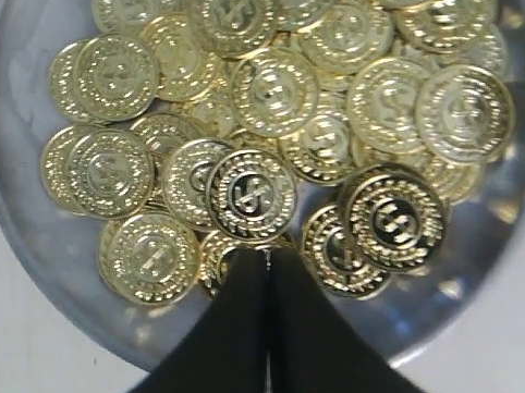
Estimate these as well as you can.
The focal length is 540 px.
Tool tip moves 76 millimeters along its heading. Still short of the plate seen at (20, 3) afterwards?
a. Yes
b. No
a. Yes
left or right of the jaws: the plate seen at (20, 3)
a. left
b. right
a. left
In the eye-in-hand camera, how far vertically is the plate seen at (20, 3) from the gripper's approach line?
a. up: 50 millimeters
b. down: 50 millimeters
a. up: 50 millimeters
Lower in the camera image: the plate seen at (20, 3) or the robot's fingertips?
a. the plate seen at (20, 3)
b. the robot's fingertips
b. the robot's fingertips
